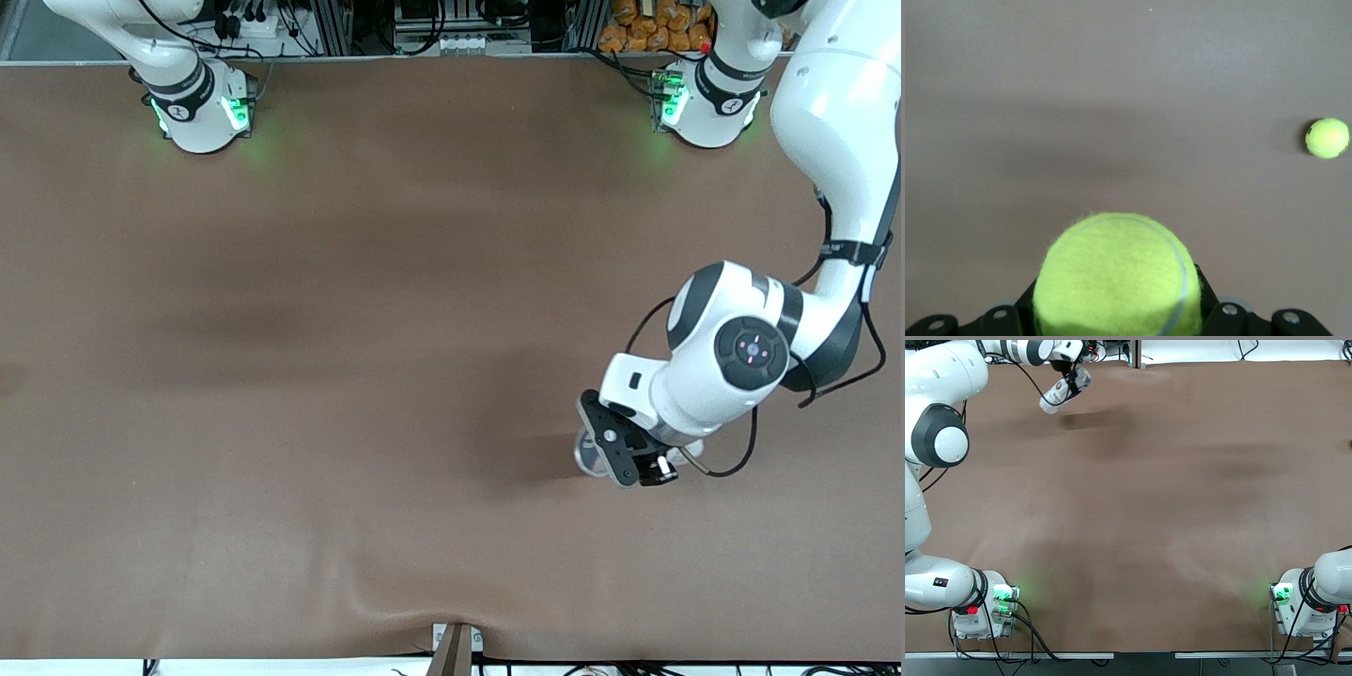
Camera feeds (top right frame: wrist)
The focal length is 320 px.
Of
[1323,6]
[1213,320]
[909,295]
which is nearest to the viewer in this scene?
[1213,320]

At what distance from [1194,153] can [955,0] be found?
0.495 m

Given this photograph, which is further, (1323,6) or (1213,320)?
(1323,6)

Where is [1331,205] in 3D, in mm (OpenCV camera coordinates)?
(391, 73, 588)

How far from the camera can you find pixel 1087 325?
110mm

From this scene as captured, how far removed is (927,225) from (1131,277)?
2.297 ft

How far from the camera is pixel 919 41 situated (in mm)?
570

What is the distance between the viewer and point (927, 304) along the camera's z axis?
28.78 inches

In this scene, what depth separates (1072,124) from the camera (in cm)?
58.9

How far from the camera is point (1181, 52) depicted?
1.759ft

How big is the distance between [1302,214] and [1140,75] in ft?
1.338

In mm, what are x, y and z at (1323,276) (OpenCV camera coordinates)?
(401, 221, 632)

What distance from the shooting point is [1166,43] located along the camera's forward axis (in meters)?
0.534

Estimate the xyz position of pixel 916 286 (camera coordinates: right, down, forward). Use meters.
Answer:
(-0.464, 0.261, 0.719)

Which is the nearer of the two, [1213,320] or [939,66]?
[1213,320]

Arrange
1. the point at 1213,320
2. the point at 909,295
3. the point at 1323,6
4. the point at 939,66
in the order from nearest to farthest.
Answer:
the point at 1213,320
the point at 1323,6
the point at 939,66
the point at 909,295

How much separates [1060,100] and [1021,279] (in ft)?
1.278

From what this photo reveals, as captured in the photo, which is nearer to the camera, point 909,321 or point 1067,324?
point 1067,324

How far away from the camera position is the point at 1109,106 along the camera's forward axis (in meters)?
0.574

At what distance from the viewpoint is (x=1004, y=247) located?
673 mm

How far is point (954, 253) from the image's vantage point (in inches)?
27.00

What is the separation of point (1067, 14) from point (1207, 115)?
299mm

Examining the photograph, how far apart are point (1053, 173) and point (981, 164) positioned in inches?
5.55
